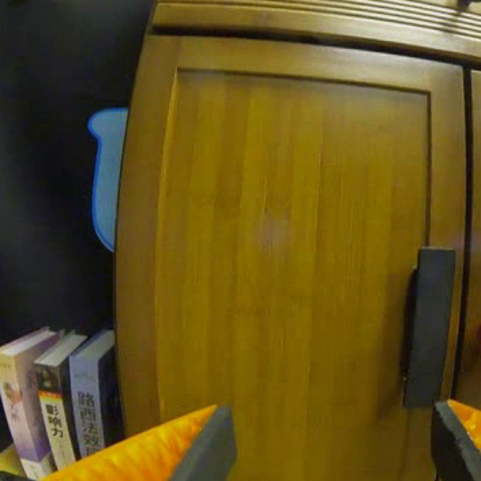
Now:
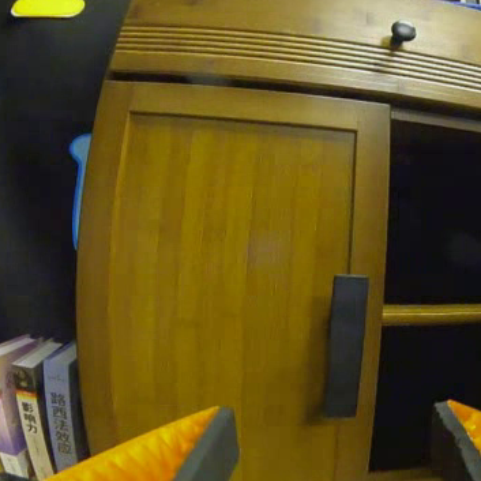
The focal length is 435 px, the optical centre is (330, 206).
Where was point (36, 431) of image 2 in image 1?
[62, 435]
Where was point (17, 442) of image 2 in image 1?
[40, 447]
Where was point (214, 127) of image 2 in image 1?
[275, 85]
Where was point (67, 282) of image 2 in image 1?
[89, 269]
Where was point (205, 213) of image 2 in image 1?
[267, 181]
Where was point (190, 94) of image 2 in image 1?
[245, 50]
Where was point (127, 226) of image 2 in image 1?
[176, 198]
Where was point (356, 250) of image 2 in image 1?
[434, 220]
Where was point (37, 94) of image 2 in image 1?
[53, 71]
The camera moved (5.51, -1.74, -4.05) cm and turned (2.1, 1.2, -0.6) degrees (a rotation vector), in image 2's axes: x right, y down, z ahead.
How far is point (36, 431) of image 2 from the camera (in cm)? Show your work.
Match in image 1: (62, 435)
Lens distortion: too large to triangulate
Depth ≈ 40.1 cm
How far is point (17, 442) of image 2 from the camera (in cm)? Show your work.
Match in image 1: (40, 447)
Lens distortion: too large to triangulate
Depth ≈ 39.4 cm
